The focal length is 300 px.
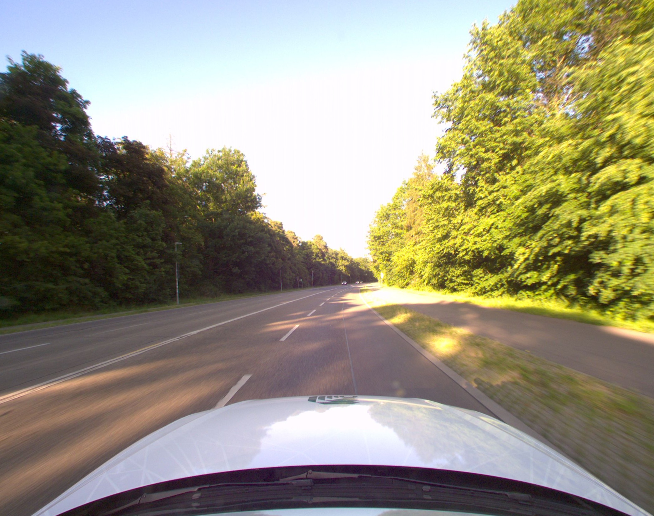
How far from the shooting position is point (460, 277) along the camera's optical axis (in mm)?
22605

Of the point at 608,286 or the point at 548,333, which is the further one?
the point at 608,286

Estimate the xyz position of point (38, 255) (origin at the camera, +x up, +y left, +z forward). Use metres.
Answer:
(0.07, 13.97, 14.78)

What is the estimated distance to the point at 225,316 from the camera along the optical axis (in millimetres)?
14195

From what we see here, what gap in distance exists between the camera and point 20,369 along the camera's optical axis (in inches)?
219

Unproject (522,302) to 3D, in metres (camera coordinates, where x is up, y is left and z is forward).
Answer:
(-2.17, -9.47, 14.55)

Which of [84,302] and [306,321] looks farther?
[84,302]

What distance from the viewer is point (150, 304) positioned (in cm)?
2405

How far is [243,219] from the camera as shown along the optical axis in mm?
39948

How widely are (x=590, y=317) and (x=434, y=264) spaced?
17050 millimetres

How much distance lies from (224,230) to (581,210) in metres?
33.2

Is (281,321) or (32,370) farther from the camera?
(281,321)

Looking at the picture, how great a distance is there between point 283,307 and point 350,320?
309 inches

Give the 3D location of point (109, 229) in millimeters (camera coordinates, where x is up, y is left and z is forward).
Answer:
(1879, 14802, 20895)

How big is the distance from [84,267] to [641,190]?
2306 cm

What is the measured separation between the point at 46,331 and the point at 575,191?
19.1 m

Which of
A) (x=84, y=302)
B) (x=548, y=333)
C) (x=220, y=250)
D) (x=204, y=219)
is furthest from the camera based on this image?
(x=220, y=250)

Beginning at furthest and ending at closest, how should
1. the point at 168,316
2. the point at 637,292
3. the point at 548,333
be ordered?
1. the point at 168,316
2. the point at 637,292
3. the point at 548,333

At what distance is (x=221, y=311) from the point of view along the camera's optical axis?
1695 cm

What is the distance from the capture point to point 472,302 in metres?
17.6

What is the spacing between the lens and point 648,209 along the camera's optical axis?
781 centimetres

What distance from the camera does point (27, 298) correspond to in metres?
15.2

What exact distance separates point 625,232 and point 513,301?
290 inches
